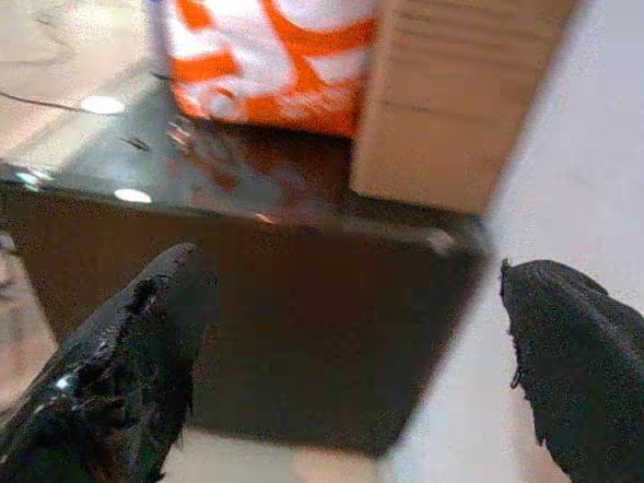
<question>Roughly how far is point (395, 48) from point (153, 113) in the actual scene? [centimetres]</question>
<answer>39.5 centimetres.</answer>
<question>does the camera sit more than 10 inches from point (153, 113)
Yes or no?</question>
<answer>Yes.</answer>
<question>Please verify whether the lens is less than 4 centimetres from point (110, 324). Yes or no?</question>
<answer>No.</answer>
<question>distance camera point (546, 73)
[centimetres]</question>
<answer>44.9 centimetres.</answer>
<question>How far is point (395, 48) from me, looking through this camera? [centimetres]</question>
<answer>44.4 centimetres.</answer>
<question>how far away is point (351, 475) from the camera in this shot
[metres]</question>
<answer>0.845 metres.</answer>
